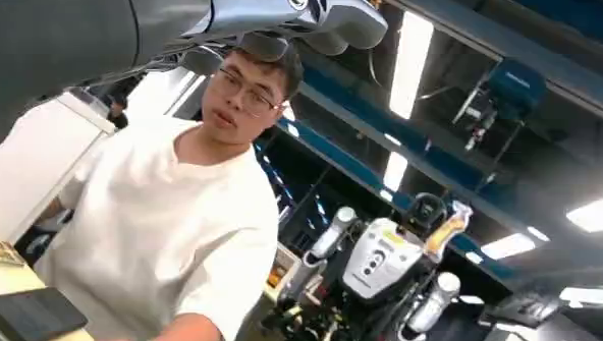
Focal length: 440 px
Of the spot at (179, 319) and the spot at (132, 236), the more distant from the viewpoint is the spot at (132, 236).
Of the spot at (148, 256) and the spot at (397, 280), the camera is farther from the spot at (397, 280).
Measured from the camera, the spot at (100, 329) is 84.2 cm away.
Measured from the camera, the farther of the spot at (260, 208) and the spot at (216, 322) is the spot at (260, 208).
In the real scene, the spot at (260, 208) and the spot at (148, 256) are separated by 24.0 cm, point to point.
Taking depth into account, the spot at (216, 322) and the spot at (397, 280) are 135.0 cm apart.
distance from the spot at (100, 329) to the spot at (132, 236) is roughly 18.7 cm
